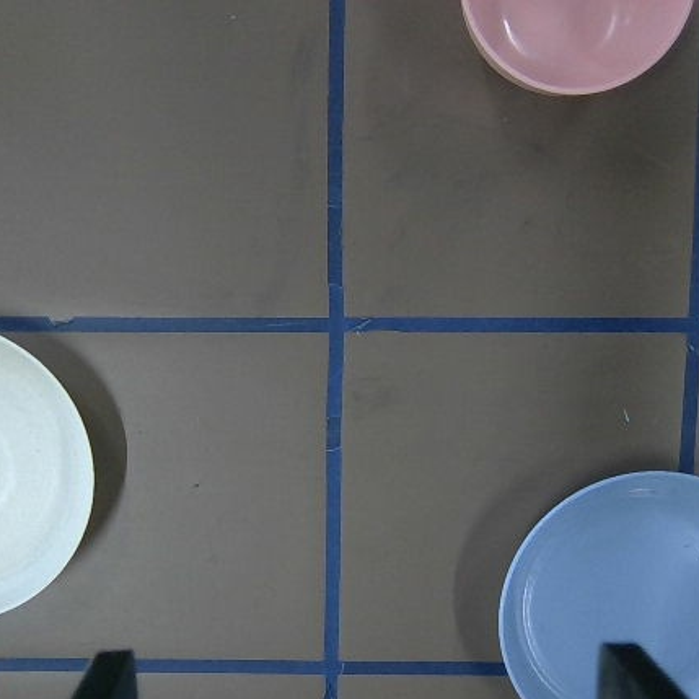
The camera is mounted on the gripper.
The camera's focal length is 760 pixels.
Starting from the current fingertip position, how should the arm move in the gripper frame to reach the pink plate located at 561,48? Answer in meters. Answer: Measured from the fingertips in the gripper frame, the pink plate located at 561,48 lies 0.148 metres to the right, 0.238 metres up and 0.347 metres forward.
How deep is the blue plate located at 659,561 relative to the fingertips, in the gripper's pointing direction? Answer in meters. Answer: The forward distance from the fingertips along the approach axis to the blue plate located at 659,561 is 0.347 metres.
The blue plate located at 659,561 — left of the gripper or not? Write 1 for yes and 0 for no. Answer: 0
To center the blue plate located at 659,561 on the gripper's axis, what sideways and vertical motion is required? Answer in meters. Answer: To line the gripper up with the blue plate located at 659,561 in its own frame, it should move 0.227 metres to the right and 0.097 metres down.
